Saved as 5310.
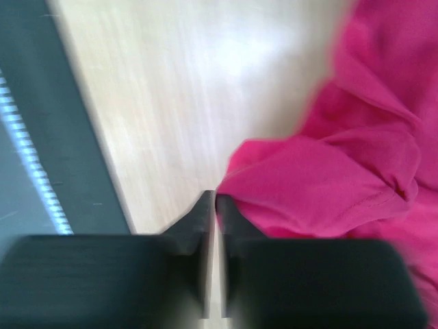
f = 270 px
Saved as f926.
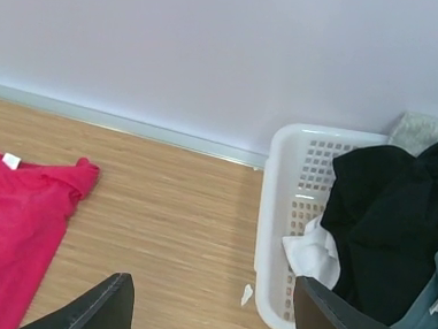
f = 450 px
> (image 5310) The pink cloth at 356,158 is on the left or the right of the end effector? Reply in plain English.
Measured against the claw, the pink cloth at 356,158 lies right.
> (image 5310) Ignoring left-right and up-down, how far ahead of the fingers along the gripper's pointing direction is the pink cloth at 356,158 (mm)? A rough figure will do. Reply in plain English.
The forward offset of the pink cloth at 356,158 from the gripper's fingertips along the gripper's pointing direction is 41 millimeters.
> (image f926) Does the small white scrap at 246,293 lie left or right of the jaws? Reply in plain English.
The side of the gripper that the small white scrap at 246,293 is on is the right.
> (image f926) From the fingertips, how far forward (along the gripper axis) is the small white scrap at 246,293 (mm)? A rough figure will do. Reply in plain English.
Moving straight along its axis, the tool tip reaches the level of the small white scrap at 246,293 after 213 millimeters.
